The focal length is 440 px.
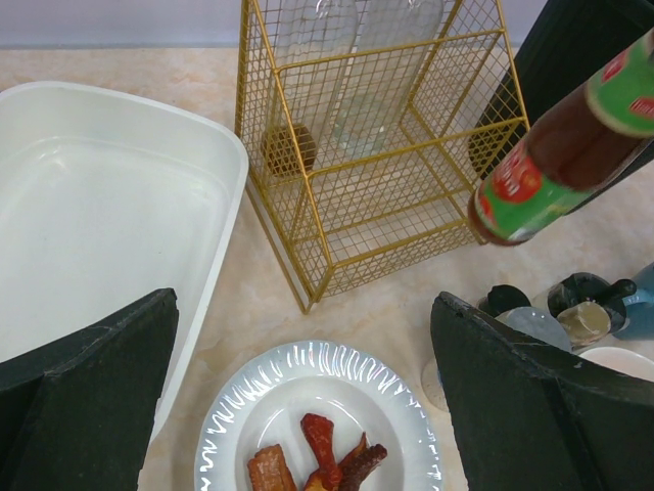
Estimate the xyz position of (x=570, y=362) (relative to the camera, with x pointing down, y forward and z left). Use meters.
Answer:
(0.023, 0.090, -0.048)

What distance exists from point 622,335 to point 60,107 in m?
0.685

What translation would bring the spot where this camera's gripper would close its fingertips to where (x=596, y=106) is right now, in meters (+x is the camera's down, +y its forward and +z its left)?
(-0.088, 0.076, -0.142)

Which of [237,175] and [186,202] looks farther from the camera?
[186,202]

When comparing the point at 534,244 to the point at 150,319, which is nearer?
the point at 150,319

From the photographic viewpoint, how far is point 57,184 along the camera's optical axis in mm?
475

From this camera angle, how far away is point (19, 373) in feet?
0.245

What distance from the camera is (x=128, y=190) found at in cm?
49.1

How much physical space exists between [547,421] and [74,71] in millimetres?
671

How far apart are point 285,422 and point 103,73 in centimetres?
50.8

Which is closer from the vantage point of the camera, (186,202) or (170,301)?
(170,301)

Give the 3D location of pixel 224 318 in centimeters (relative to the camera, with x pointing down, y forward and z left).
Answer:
(7.5, 44.7, 10.6)

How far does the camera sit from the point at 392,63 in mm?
418

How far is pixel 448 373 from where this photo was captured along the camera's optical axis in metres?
0.134

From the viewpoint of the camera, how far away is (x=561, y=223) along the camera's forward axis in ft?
2.020

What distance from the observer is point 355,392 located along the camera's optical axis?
0.412 meters

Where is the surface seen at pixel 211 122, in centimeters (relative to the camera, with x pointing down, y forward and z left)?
(-13.2, 46.6, 12.5)

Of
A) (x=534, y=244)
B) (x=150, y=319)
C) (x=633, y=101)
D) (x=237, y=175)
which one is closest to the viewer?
(x=150, y=319)

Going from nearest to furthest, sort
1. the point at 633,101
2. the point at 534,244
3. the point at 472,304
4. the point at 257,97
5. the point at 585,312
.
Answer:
the point at 633,101 → the point at 585,312 → the point at 257,97 → the point at 472,304 → the point at 534,244

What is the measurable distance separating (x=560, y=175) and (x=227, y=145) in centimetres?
32.5

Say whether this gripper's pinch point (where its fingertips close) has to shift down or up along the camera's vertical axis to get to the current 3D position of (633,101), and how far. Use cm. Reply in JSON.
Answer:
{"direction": "up", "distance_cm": 8.6}

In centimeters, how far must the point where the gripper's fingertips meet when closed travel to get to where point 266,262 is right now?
34.6

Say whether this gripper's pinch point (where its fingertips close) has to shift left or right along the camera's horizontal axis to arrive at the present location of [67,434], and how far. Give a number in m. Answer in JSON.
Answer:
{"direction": "left", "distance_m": 0.039}

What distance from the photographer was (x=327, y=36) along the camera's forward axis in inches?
14.65

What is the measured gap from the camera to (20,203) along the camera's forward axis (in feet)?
1.489

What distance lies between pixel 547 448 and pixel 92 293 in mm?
441

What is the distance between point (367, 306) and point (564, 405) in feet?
1.363
